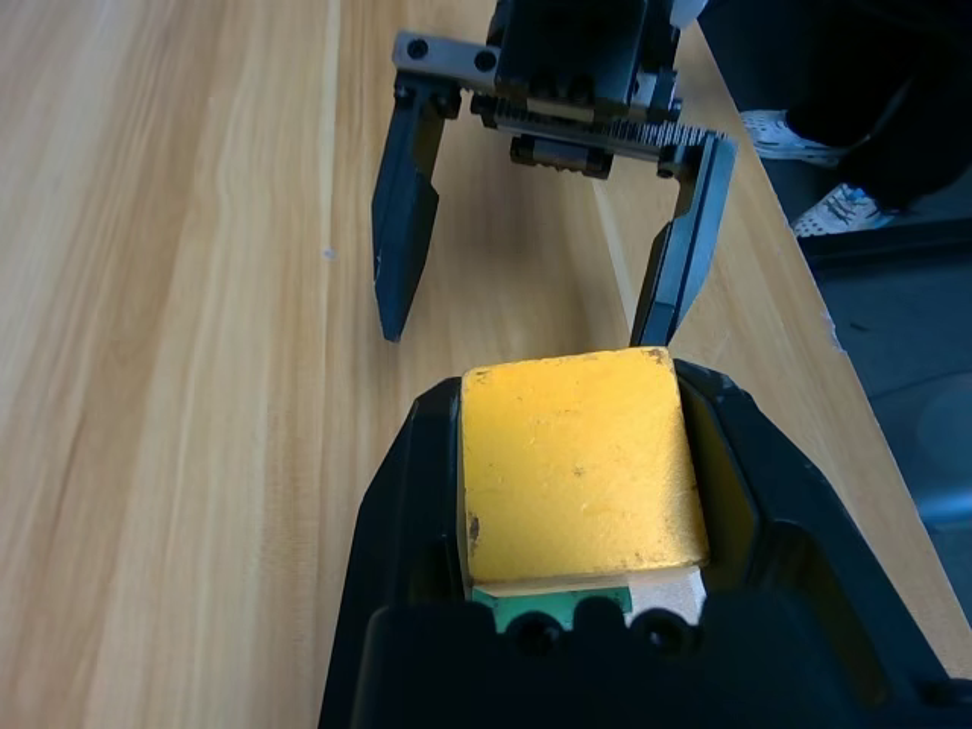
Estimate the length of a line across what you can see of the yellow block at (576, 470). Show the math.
Physical size ≈ 4.1 cm
Endpoints: (563, 357), (589, 576)
Apparent size = √((589 - 563)² + (576 - 357)²) = 221 px
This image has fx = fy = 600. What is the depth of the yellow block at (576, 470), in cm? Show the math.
Distance from the camera = focal length × physical size / apparent size = 600 × 4.1 / 221 = 11.1 cm
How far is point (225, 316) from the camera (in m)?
0.284
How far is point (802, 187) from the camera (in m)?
1.257
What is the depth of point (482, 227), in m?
0.304
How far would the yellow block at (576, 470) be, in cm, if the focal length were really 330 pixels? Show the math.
Distance from the camera = focal length × physical size / apparent size = 330 × 4.1 / 221 = 6.1 cm
